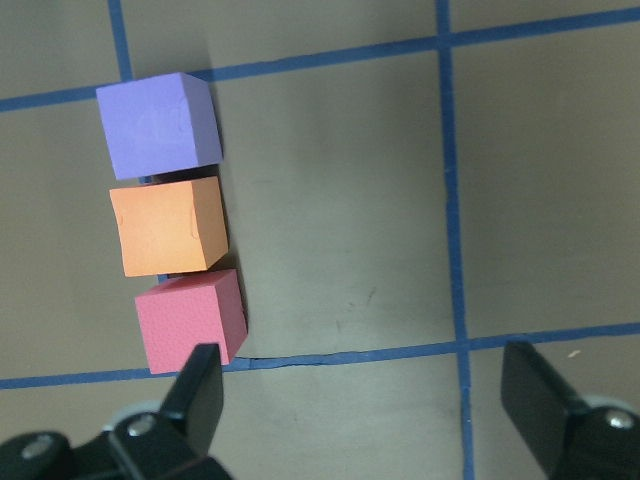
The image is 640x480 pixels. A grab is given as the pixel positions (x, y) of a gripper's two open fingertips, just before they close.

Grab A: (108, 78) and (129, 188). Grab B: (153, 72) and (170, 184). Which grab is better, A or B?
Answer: B

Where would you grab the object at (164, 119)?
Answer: [[162, 71], [169, 185]]

